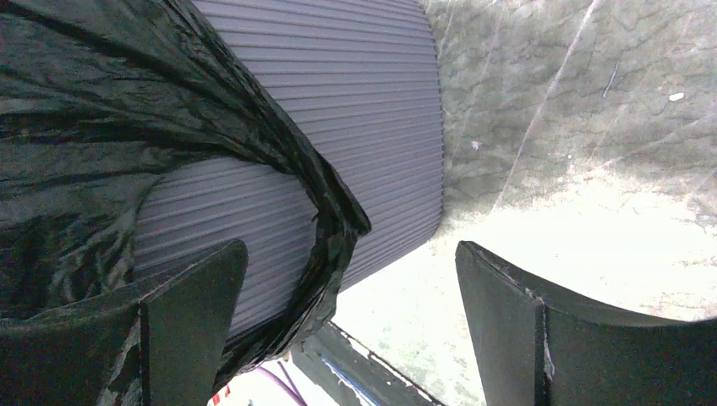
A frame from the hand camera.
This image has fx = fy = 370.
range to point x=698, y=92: 144 mm
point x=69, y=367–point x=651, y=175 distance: 208 mm
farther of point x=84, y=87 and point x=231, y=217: Point x=231, y=217
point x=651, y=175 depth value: 162 mm
